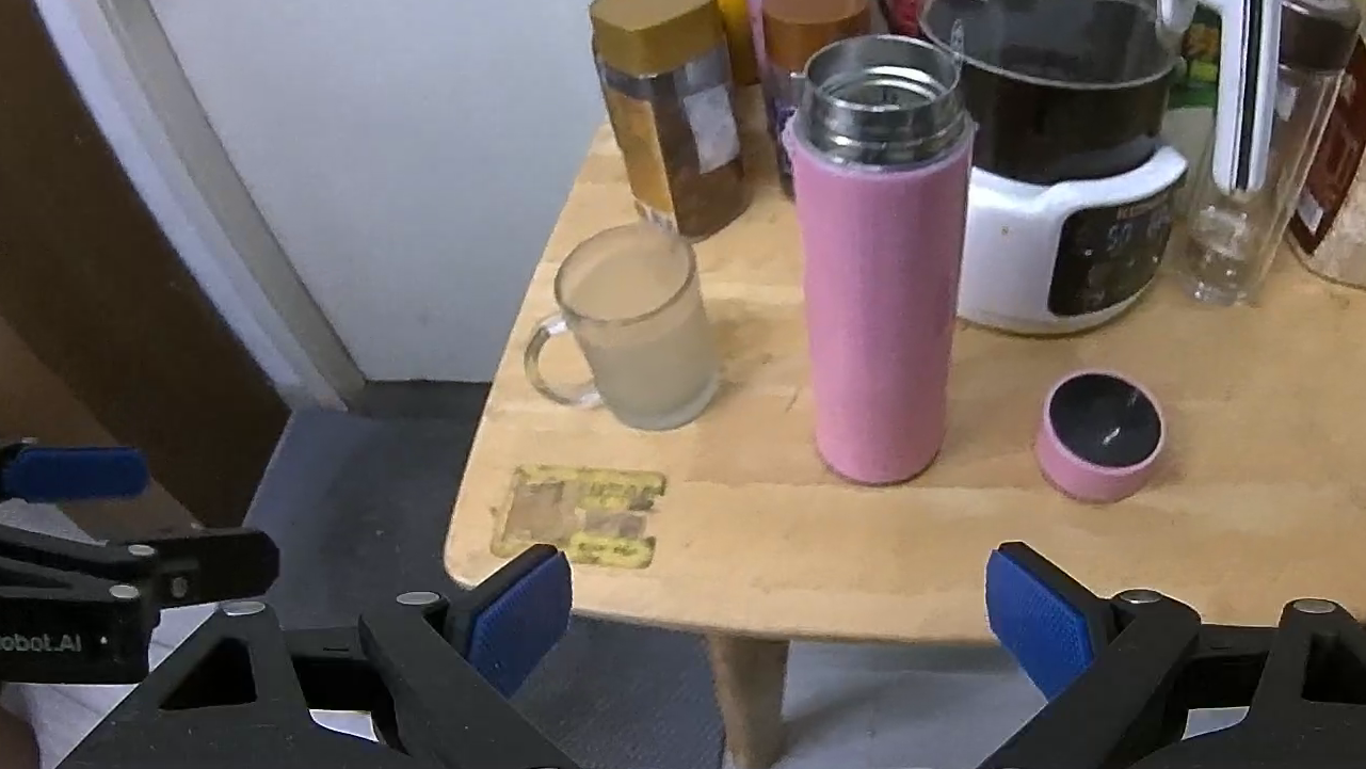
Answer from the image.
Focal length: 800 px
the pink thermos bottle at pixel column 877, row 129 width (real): 5.7 cm.
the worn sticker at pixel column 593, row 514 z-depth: 38.0 cm.
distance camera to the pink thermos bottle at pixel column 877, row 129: 23.4 cm.
